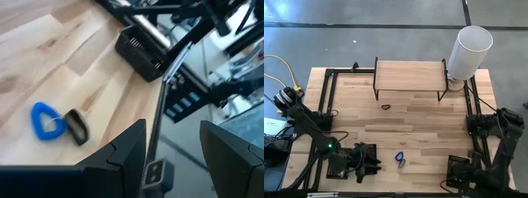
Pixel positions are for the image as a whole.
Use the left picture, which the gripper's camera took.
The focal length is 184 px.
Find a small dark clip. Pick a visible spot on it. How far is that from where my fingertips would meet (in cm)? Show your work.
Where the fingertips would meet: pixel (172, 129), depth ≈ 11.0 cm
Small dark clip: pixel (76, 125), depth ≈ 27.9 cm
Ahead = object depth - fingertip depth = 27.9 - 11.0 = 16.9 cm
Right of the fingertips ≈ -13.1 cm
Down from the fingertips ≈ 2.4 cm
Straight-line distance = sqrt(ahead^2 + right^2 + down^2) = sqrt(16.9^2 + (-13.1)^2 + 2.4^2) = 21.5 cm
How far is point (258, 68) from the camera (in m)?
3.055
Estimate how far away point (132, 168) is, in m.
0.070
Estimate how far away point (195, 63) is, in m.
3.396
